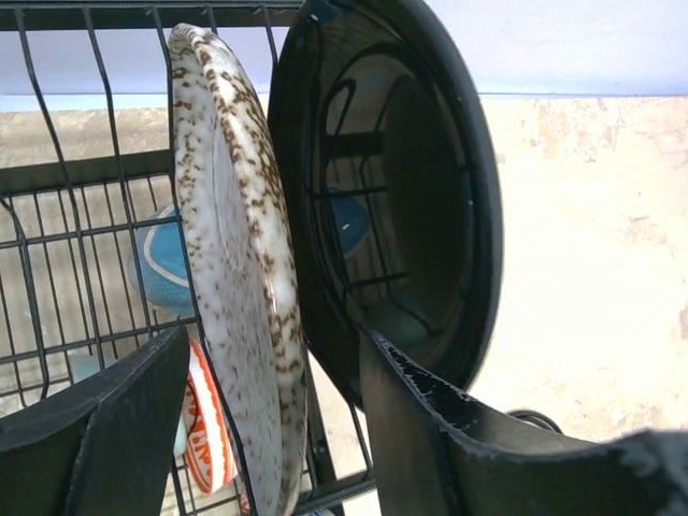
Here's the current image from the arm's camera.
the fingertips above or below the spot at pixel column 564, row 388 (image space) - above
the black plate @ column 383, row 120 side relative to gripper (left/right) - right
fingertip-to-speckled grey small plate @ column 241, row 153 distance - 6.0cm
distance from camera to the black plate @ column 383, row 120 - 13.5cm
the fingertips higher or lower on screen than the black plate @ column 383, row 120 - lower
